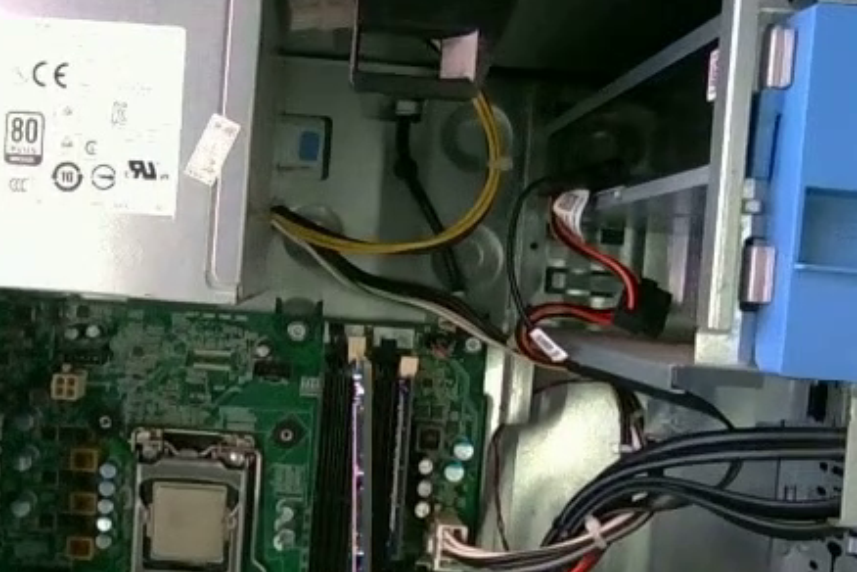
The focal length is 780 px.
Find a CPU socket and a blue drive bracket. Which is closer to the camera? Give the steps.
CPU socket: at (196, 476), depth ≈ 31.5 cm
Blue drive bracket: at (850, 140), depth ≈ 16.5 cm
Compare the depths: 16.5 < 31.5
Closer: blue drive bracket
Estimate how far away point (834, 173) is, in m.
0.165
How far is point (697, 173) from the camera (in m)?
0.192
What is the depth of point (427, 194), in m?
0.327
